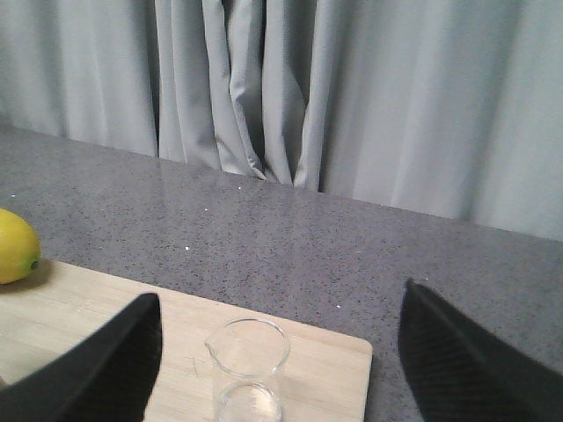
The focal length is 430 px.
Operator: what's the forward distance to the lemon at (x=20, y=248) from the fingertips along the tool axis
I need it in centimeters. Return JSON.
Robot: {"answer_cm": 23.5}
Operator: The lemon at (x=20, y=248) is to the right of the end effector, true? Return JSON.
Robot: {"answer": false}
